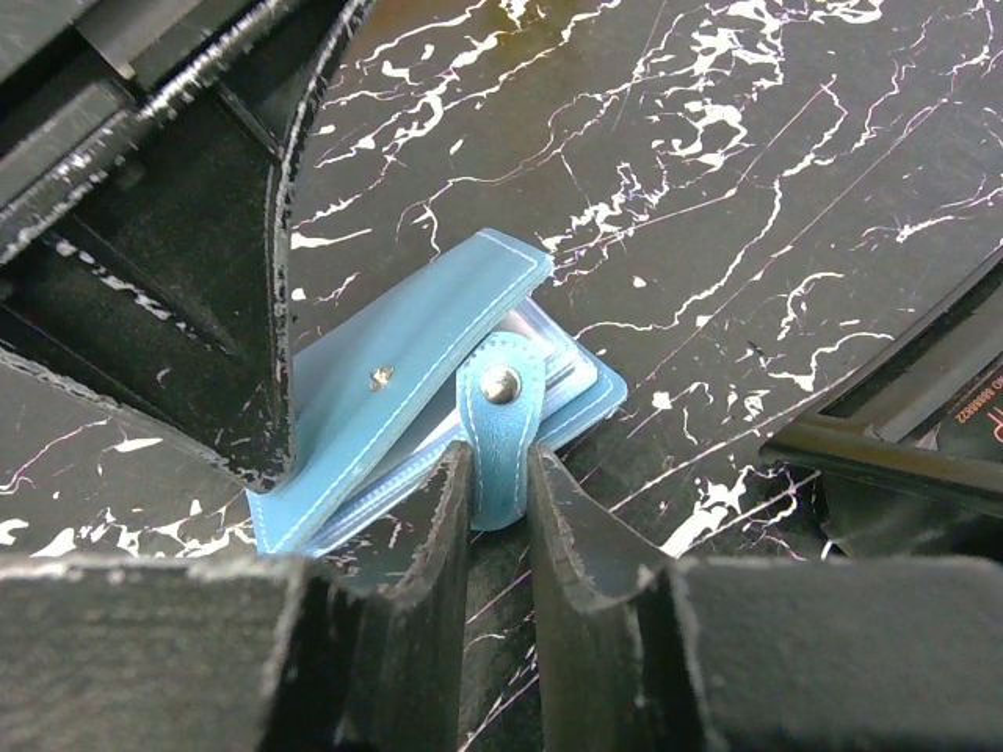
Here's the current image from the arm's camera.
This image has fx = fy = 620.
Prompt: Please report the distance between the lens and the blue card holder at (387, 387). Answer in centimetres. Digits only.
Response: 15.3

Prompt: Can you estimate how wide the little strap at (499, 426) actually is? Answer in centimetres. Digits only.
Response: 1.7

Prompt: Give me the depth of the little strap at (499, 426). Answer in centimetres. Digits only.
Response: 14.6

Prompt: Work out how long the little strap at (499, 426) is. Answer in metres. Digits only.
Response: 0.050

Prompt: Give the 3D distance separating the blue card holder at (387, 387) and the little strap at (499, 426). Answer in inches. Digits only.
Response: 1.2

